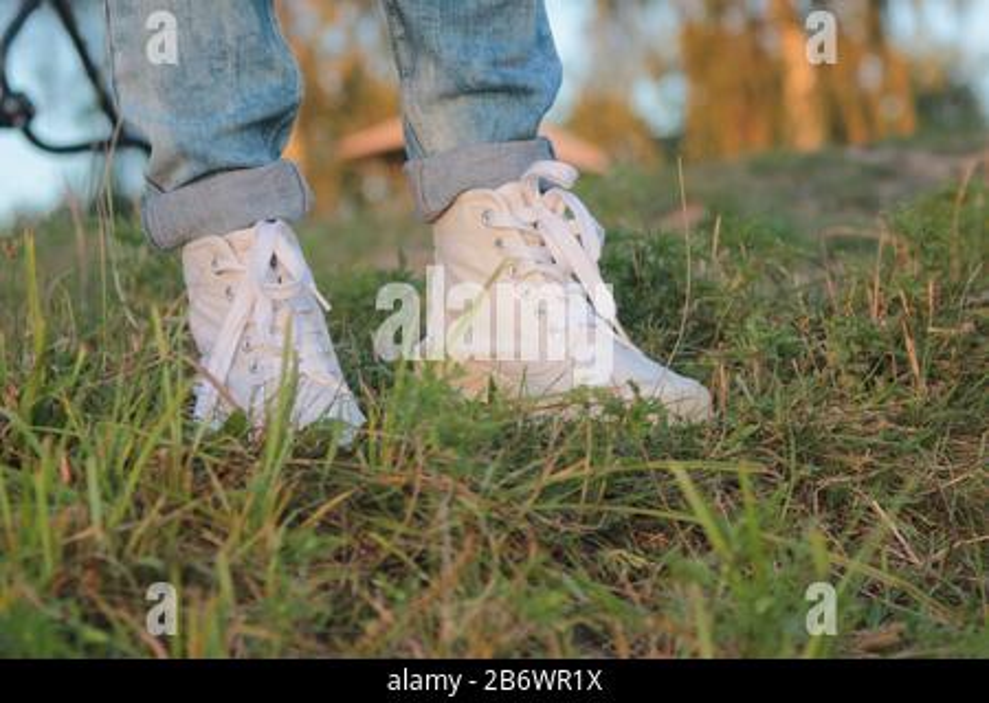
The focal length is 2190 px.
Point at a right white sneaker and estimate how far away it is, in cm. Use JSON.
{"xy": [258, 330], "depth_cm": 179.1}
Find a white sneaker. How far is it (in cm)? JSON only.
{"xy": [552, 275], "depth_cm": 186.8}
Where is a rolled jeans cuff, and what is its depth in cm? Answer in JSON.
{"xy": [225, 203], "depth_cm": 181.0}
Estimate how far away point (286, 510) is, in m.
1.601
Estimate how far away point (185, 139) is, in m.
1.784
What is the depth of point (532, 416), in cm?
176.8
